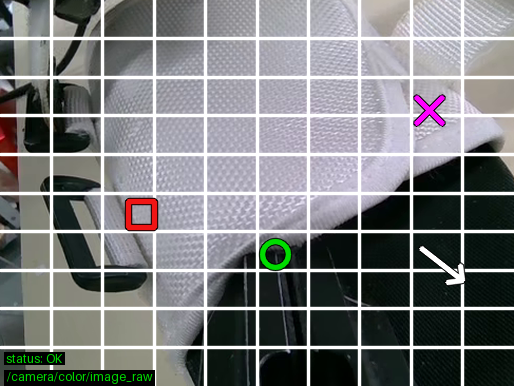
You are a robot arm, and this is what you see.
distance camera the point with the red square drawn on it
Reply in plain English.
Approximately 0.100 meters.
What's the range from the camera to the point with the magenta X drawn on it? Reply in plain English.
The camera is 0.104 meters from the point with the magenta X drawn on it.
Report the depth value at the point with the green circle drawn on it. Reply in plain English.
Its depth is about 0.079 meters.
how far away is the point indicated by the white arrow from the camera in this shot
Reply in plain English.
Roughly 0.092 meters.
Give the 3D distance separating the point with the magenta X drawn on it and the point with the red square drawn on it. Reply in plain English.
About 0.076 meters.
